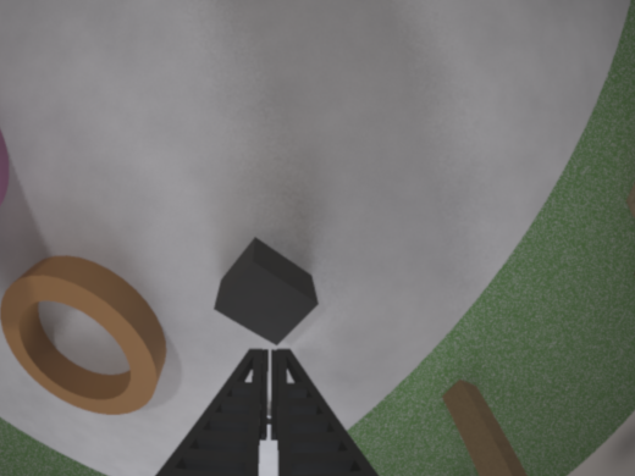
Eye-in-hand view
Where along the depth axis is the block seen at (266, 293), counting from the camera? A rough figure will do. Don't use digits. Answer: one hundred forty-four millimetres
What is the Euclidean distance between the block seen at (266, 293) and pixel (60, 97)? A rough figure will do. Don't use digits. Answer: one hundred thirty-eight millimetres
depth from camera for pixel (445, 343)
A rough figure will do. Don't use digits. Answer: one thousand one hundred fifty-nine millimetres
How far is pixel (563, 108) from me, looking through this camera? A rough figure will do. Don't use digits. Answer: one hundred fifty-seven millimetres
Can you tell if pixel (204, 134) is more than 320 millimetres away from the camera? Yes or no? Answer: no
